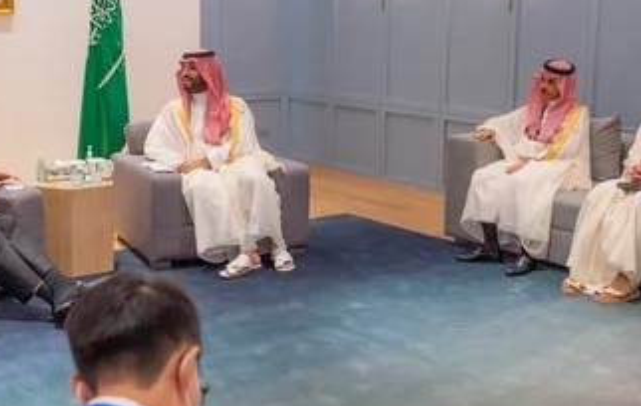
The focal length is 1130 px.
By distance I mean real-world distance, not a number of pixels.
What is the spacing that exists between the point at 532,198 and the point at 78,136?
2.75m

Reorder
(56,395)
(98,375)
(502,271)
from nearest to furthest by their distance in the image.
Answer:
(98,375) → (56,395) → (502,271)

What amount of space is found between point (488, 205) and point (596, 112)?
1352 mm

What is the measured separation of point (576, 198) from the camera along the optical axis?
5.96m

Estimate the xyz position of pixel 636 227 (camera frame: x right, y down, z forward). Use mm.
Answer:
(1492, 117, 5494)

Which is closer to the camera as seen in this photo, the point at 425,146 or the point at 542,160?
the point at 542,160

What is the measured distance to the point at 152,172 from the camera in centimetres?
599

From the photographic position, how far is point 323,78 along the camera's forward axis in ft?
30.1

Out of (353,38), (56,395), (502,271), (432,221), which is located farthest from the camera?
(353,38)

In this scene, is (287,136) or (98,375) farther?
(287,136)

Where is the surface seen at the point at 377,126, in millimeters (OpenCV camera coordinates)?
(433, -592, 8745)

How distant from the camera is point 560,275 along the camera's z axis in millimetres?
5971

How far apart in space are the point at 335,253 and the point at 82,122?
5.63 feet

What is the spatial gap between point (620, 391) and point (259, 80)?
5.48 meters

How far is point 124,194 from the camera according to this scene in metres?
6.23

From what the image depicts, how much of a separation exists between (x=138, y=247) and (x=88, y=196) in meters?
0.60

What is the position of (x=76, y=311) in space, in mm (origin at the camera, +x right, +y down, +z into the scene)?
(-322, 144, 1470)

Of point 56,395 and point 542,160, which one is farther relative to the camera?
point 542,160

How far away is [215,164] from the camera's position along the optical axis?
241 inches

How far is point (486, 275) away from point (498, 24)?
7.62 ft

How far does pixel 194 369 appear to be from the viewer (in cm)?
148

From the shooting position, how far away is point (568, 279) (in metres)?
5.73

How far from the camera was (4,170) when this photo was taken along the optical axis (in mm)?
6575
